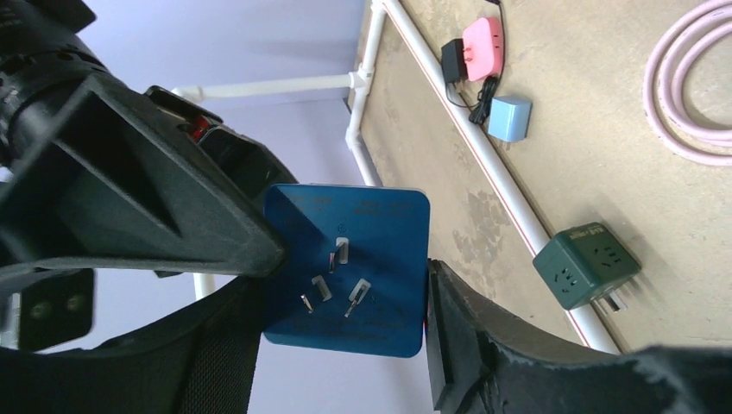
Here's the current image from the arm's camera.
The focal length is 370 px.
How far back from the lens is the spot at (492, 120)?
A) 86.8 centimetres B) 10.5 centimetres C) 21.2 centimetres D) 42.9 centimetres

D

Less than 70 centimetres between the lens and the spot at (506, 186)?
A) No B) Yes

B

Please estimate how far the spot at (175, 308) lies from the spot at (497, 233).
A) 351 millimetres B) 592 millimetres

B

